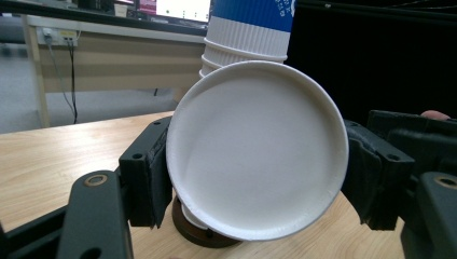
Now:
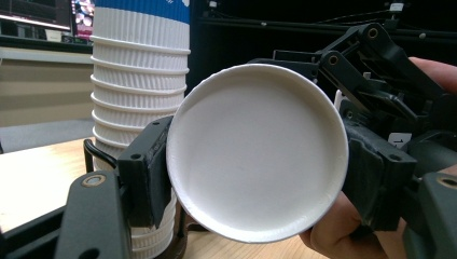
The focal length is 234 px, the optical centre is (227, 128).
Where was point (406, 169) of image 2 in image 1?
on the gripper
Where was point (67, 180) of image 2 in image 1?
hidden
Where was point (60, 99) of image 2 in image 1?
[122, 70]
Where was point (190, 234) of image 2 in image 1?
hidden
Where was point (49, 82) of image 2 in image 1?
[114, 54]
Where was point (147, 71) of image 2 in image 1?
hidden
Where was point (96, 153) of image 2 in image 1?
hidden
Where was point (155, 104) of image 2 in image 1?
hidden
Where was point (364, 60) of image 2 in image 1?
out of view
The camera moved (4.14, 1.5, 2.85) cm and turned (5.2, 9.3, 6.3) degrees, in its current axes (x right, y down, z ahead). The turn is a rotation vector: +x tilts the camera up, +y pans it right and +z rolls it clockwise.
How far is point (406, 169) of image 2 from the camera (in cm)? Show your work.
Same point in image 1: it moves with the camera, so can't triangulate
Depth ≈ 6.6 cm
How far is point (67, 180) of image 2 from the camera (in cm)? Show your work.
Same point in image 1: hidden, so can't triangulate
Depth ≈ 35.0 cm
